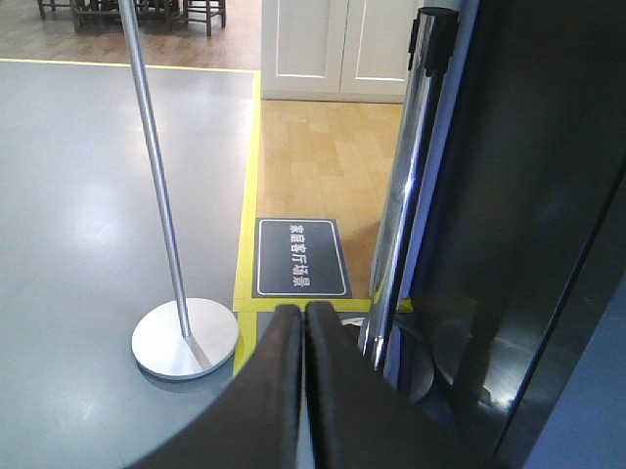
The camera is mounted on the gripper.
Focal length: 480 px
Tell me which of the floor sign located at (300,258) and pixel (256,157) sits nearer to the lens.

The floor sign located at (300,258)

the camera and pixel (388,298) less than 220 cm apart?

Yes

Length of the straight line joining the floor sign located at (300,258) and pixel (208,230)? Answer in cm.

About 37 cm

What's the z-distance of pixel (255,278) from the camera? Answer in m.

About 1.54 m

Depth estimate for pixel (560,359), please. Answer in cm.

About 72 cm

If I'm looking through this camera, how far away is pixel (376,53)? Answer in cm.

About 293 cm

